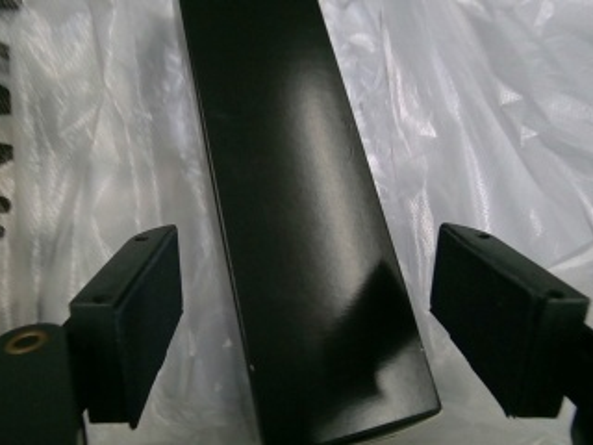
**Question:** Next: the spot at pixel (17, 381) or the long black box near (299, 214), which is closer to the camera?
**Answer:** spot at pixel (17, 381)

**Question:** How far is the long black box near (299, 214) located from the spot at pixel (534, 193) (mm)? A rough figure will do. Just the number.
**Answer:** 125

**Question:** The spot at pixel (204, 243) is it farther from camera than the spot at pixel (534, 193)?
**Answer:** no

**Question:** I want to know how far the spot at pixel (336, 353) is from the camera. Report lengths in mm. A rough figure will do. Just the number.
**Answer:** 107

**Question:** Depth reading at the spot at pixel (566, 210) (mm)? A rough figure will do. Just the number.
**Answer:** 178

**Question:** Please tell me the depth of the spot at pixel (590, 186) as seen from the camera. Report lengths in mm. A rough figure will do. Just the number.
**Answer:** 177

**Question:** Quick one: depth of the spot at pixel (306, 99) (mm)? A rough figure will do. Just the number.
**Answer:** 128

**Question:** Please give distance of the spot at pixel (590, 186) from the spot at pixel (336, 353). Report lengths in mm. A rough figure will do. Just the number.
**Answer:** 142

